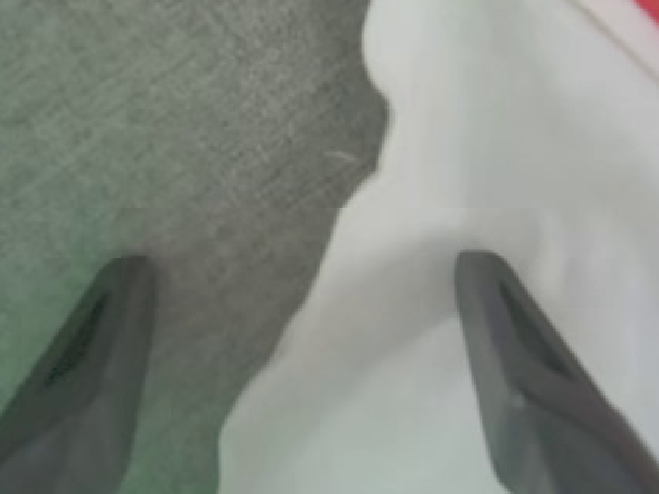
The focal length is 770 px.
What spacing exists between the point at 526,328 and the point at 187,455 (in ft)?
0.161

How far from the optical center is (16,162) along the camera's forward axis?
0.095 meters

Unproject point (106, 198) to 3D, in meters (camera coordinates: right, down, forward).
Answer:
(-0.029, -0.006, 0.099)

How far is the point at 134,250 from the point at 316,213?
0.082ft

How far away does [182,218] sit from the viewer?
10.2cm

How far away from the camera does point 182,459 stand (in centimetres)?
10.8

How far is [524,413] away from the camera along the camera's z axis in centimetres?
8.2

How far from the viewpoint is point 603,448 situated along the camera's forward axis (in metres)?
0.077

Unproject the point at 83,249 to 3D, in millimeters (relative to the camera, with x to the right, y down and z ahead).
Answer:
(-32, 0, 99)

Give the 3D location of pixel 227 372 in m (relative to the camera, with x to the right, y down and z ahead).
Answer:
(-0.014, 0.017, 0.108)

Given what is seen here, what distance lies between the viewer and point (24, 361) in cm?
10.0

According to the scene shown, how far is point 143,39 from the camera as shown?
9.6 centimetres

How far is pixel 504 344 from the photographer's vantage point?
0.291 feet

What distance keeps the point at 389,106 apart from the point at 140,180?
0.035 metres

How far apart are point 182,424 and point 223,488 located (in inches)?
0.45

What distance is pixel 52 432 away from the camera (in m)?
0.075
